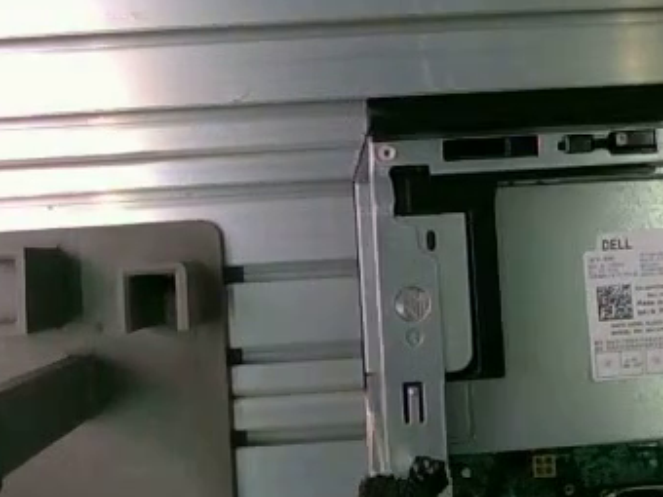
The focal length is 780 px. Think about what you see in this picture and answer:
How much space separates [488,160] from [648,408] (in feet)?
0.28

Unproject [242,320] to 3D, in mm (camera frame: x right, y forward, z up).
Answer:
(-43, 379, -35)

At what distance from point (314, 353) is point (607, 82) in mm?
197

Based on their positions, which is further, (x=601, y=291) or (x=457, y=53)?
(x=457, y=53)

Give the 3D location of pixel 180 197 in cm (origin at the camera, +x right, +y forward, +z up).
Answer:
(-7.4, 37.9, 2.5)

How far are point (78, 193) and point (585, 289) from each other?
255mm

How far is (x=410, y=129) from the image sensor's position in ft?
0.69

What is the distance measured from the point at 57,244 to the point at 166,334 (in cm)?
6.8

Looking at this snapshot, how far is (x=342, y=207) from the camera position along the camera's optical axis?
37.8 cm

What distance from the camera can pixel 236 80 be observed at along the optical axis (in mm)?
379

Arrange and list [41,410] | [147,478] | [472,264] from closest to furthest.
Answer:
[472,264] → [41,410] → [147,478]

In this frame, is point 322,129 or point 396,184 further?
point 322,129

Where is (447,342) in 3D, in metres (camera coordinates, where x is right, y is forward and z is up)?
(0.032, 0.211, -0.025)

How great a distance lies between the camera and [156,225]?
0.37 meters

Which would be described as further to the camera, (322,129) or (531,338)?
(322,129)

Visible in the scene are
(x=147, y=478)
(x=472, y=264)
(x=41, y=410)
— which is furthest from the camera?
(x=147, y=478)

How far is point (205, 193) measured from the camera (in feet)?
1.24

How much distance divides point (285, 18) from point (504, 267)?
210mm

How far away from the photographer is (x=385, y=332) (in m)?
0.21

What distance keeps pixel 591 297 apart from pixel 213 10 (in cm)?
24.5

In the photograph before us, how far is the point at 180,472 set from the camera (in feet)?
1.23

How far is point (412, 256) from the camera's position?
20.9cm

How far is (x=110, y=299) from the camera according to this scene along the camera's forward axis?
0.37 meters
